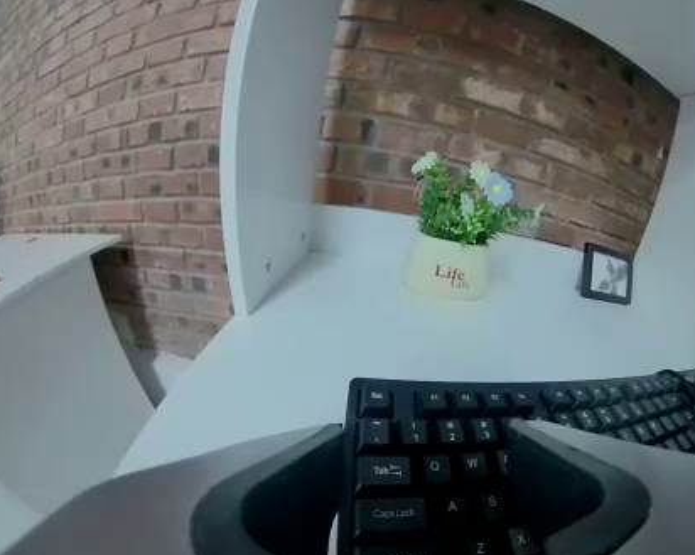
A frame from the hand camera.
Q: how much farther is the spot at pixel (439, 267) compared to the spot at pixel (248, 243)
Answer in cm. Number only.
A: 5
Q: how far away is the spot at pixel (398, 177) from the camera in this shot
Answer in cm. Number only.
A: 47
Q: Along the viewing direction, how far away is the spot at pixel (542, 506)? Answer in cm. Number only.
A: 4
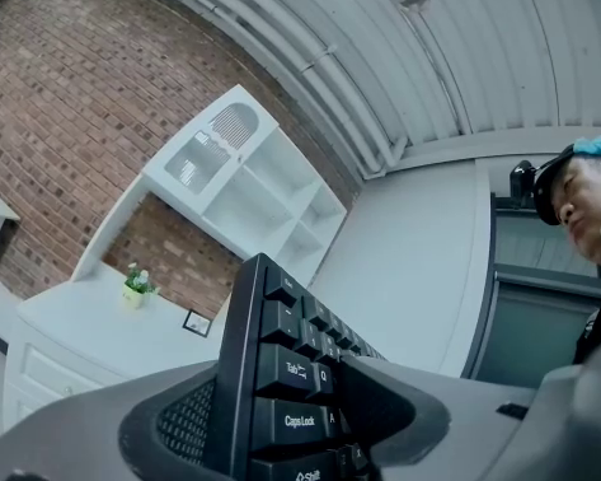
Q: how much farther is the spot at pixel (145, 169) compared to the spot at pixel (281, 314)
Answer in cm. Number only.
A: 50
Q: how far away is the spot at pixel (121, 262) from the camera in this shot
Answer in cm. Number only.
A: 75
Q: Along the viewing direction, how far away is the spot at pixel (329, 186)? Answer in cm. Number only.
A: 168
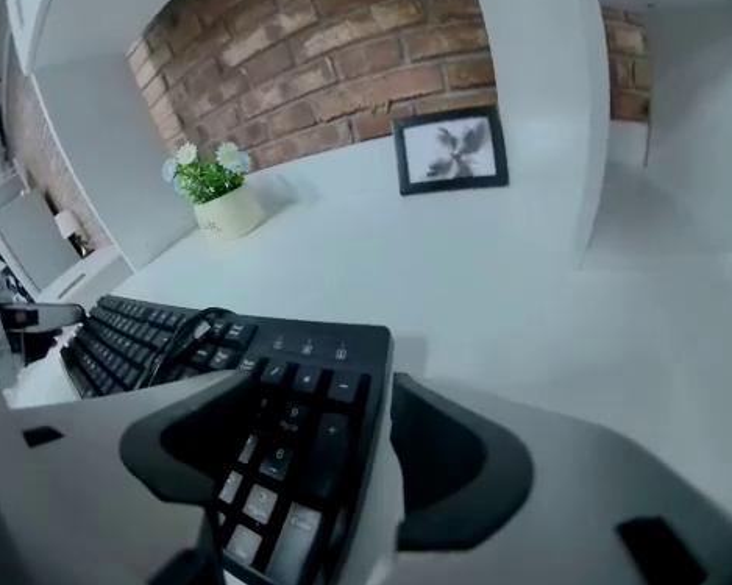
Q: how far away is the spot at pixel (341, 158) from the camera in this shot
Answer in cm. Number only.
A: 36
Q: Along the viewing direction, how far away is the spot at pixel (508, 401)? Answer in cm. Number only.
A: 13
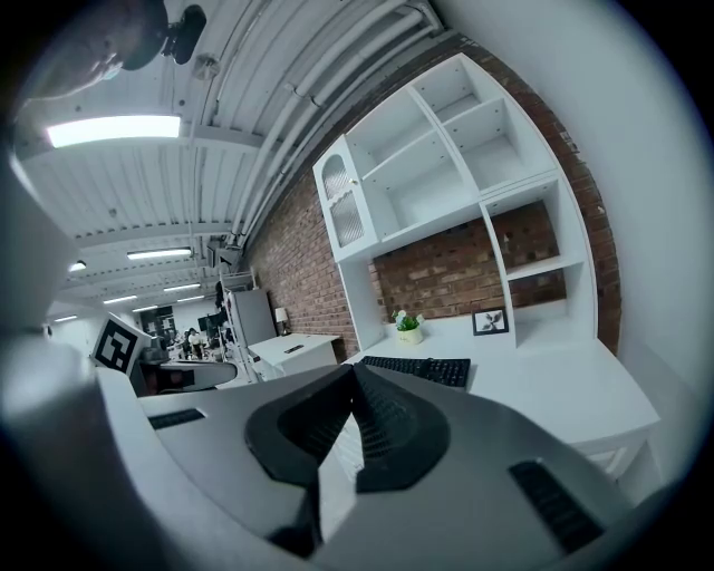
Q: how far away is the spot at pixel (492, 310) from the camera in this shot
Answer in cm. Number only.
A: 62
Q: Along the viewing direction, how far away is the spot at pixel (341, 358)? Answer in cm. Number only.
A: 150
